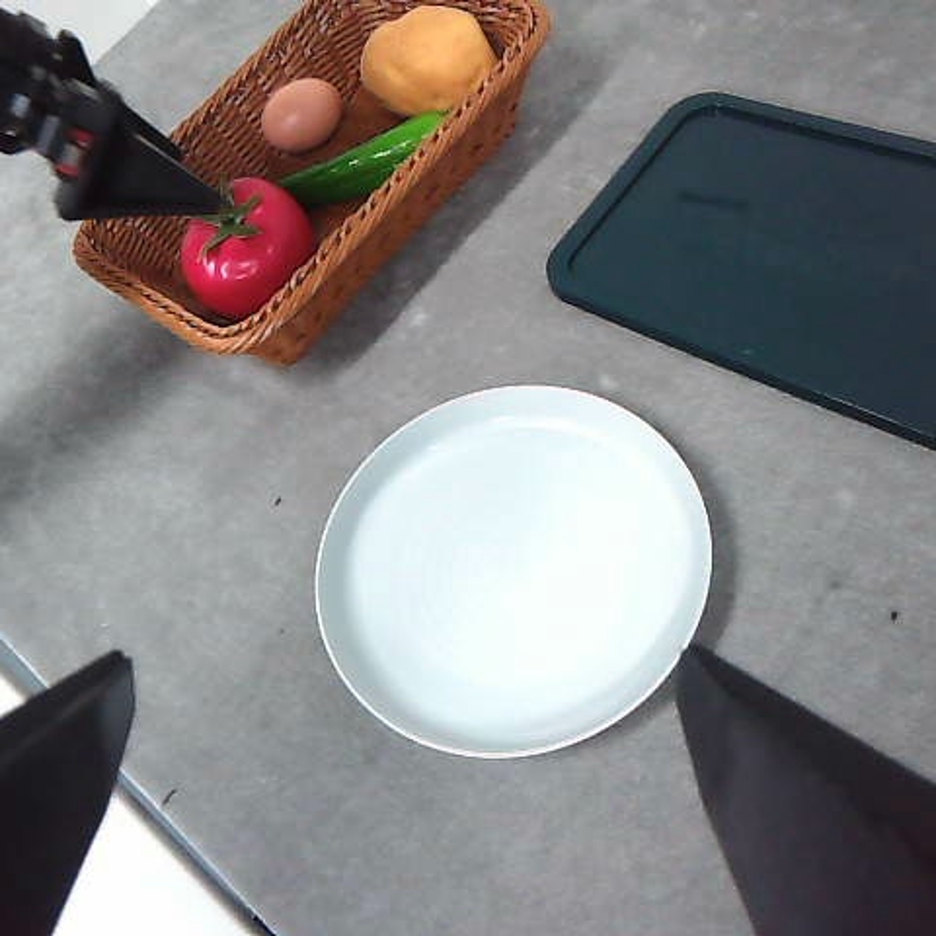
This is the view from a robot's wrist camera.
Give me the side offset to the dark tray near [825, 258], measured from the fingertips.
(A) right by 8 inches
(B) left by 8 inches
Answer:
(A) right by 8 inches
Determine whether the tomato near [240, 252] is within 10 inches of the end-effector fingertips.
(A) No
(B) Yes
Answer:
(A) No
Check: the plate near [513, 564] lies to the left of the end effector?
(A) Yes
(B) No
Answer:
(B) No
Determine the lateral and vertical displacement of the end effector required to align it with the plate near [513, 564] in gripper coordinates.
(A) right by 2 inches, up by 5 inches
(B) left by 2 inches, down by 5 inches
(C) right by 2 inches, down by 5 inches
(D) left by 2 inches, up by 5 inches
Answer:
(C) right by 2 inches, down by 5 inches
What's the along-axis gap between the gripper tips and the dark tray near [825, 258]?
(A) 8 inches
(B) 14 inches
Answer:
(B) 14 inches
